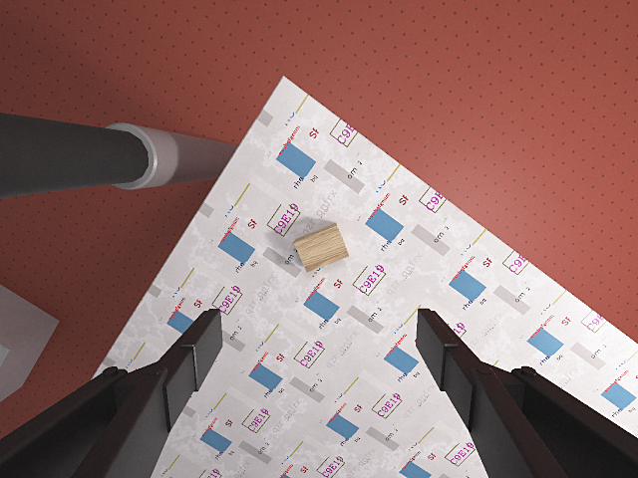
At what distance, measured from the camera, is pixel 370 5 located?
3.198 ft

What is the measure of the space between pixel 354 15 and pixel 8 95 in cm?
113.1

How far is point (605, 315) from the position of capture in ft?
3.801

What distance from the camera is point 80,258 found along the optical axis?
3.887ft

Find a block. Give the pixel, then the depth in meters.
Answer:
(321, 247), 0.464 meters

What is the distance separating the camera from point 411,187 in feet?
1.536

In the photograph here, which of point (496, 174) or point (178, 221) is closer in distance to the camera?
point (496, 174)

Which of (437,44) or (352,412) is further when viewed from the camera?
(437,44)

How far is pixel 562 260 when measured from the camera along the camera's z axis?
3.679ft

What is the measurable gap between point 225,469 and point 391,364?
356mm

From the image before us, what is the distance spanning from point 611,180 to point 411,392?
40.88 inches

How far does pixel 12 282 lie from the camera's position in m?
1.215

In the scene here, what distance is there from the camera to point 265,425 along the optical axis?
0.566m

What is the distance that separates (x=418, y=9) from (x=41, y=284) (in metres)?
1.576

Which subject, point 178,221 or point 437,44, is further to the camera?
point 178,221

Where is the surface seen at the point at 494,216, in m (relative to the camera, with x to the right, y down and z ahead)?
(0.584, -0.074, 1.097)

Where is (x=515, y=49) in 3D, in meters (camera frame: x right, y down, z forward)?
(0.587, -0.566, 0.986)

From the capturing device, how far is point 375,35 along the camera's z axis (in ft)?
3.253
